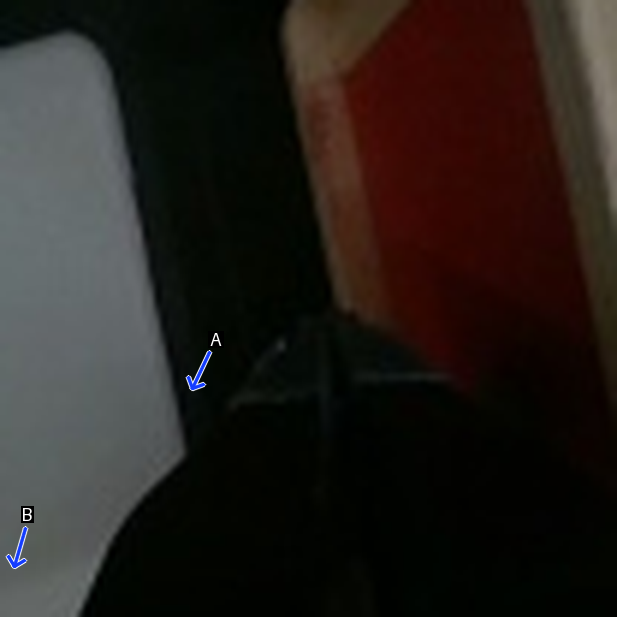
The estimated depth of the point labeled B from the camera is 0.185 metres.
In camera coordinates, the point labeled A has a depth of 0.194 metres.
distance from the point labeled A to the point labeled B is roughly 0.044 metres
